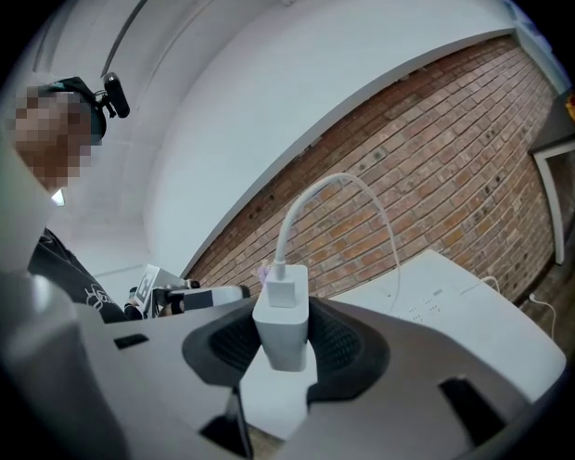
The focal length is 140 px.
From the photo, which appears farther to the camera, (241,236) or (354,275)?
(241,236)

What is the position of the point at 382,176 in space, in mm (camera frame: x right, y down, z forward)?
(407, -228, 514)

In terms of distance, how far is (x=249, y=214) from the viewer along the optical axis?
0.867 meters

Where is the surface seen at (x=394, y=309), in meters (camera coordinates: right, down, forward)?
(0.312, 0.230, 0.318)

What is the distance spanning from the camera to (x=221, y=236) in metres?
1.032

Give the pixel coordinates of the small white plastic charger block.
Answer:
(281,313)

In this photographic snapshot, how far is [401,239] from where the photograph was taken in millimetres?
502

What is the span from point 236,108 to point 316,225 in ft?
2.701

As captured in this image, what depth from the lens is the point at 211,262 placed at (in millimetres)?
1147

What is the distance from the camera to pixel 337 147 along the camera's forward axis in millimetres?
584

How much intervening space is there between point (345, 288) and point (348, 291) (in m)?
0.020

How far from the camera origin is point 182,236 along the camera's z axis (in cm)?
106.9

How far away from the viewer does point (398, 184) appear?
0.485 m

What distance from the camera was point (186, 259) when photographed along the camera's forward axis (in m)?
1.083

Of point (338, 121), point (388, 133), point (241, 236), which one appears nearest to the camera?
point (388, 133)

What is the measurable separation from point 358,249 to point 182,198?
1313 mm

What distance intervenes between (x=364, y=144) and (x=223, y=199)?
2.579 feet

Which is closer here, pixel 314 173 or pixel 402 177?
pixel 402 177
